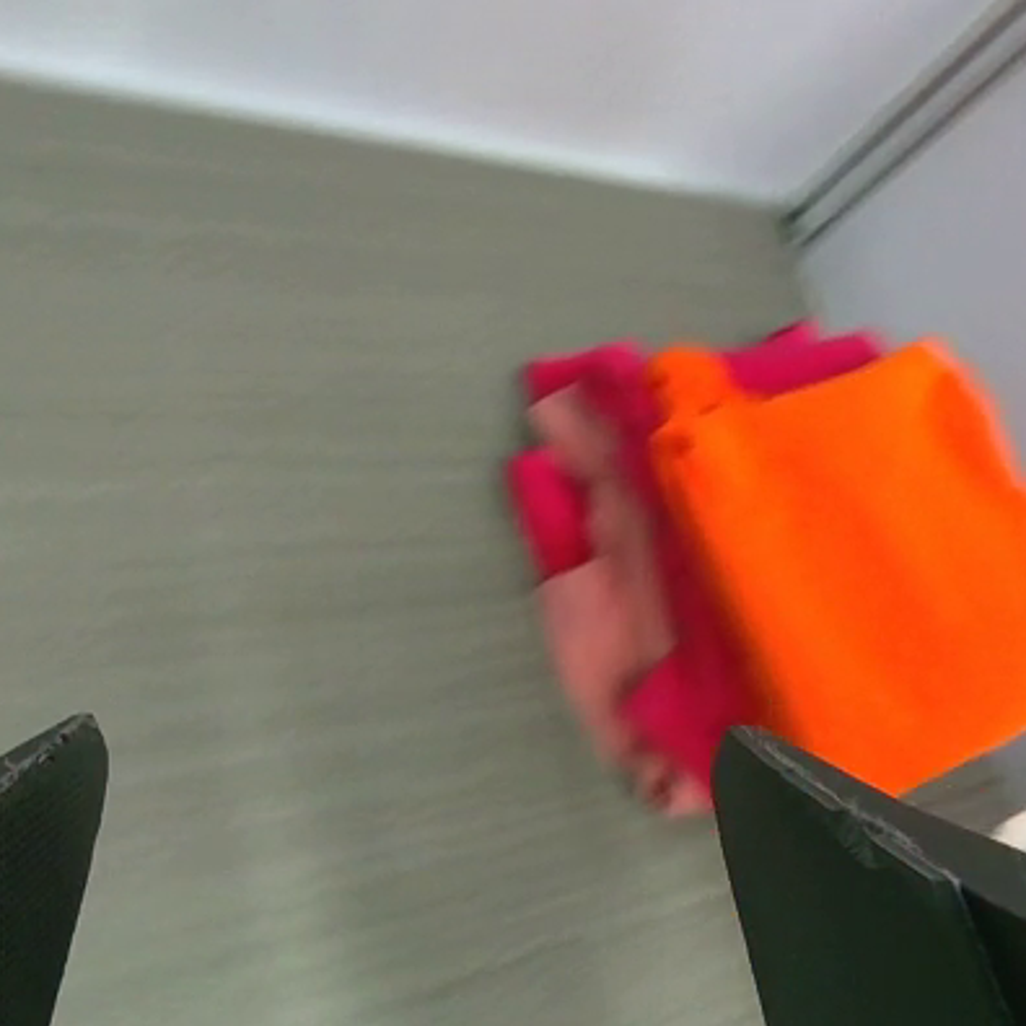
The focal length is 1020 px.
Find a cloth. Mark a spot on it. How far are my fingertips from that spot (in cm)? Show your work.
Where the fingertips would meet: at (419, 752), depth ≈ 14.9 cm
Cloth: at (921, 607), depth ≈ 43.6 cm
Ahead = object depth - fingertip depth = 43.6 - 14.9 = 28.7 cm
Right of the fingertips ≈ 20.9 cm
Down from the fingertips ≈ -2.7 cm
Distance = sqrt(ahead^2 + right^2 + down^2) = sqrt(28.7^2 + 20.9^2 + (-2.7)^2) = 35.6 cm
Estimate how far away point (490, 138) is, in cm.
57.0
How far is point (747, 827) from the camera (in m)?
0.137
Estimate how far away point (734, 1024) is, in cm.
44.1
